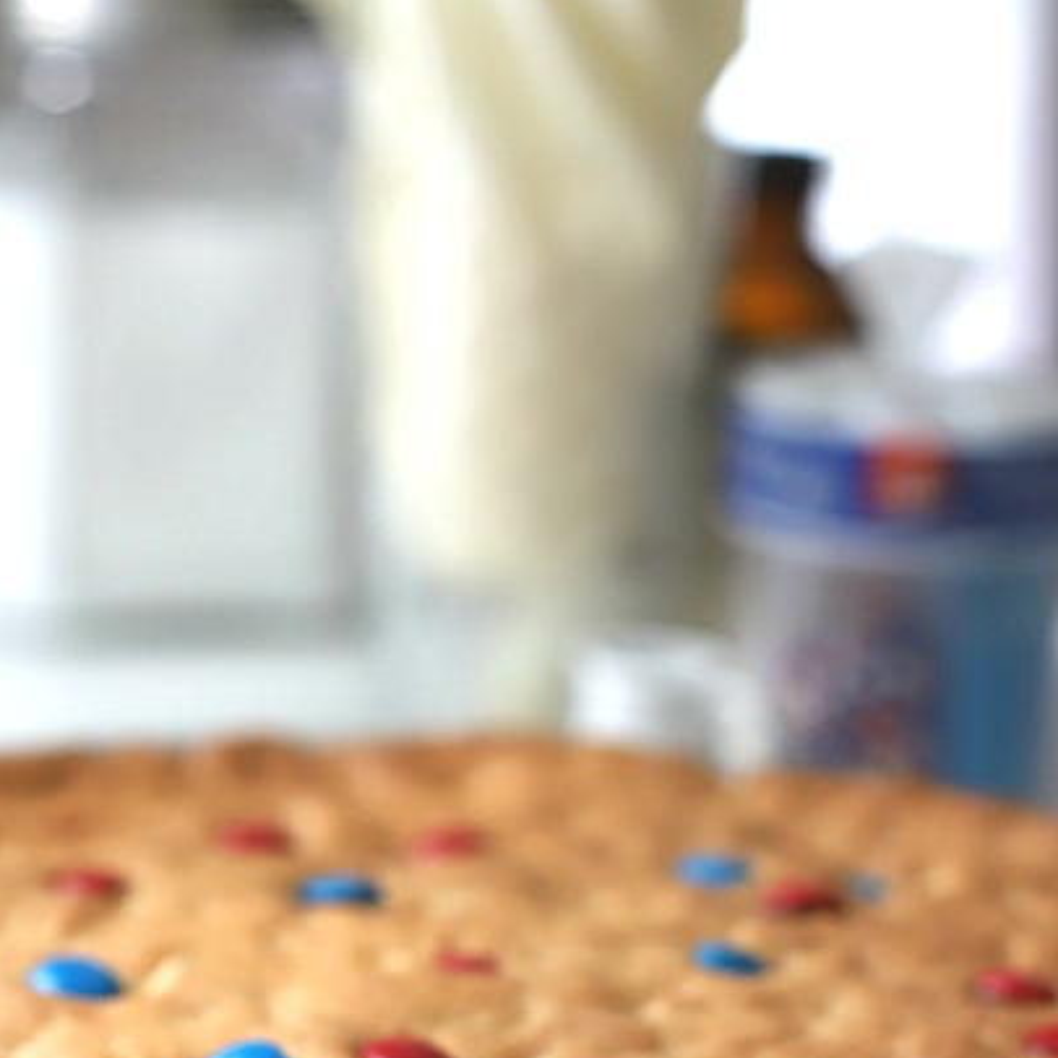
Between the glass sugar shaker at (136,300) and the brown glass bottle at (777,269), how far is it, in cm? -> ~15.4 cm
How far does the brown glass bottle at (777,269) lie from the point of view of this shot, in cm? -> ~105.0 cm
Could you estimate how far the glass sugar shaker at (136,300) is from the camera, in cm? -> ~103.8 cm
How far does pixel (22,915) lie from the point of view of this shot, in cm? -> ~82.7 cm
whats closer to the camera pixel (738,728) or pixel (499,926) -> pixel (499,926)
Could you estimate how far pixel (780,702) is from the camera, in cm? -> ~94.3 cm
